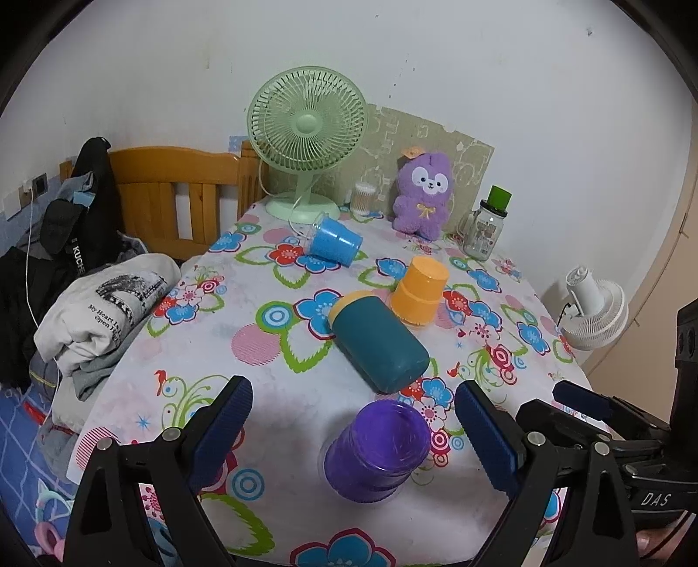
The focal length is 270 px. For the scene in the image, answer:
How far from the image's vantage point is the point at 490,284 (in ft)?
1.722

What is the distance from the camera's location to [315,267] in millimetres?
425

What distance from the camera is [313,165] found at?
456 mm

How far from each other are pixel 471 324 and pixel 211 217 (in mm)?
715

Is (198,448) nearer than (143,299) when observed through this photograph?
Yes

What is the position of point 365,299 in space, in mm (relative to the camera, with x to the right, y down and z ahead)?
(17, -4, 291)

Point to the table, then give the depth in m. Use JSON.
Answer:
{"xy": [279, 405], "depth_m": 0.232}

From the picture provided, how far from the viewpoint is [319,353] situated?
294mm

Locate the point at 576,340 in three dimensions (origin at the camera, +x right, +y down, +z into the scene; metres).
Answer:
(0.764, 0.125, 0.657)

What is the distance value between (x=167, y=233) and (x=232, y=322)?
2.158 ft

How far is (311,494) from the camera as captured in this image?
0.569ft

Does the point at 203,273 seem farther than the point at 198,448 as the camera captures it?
Yes

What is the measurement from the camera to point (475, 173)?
60.8 cm

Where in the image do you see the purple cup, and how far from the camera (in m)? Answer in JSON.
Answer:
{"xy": [374, 451], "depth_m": 0.141}

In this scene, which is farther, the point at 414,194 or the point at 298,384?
the point at 414,194

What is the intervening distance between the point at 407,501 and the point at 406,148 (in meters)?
0.701

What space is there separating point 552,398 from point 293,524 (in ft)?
1.238

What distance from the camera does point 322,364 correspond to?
0.928 feet

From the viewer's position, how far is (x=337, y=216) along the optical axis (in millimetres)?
607
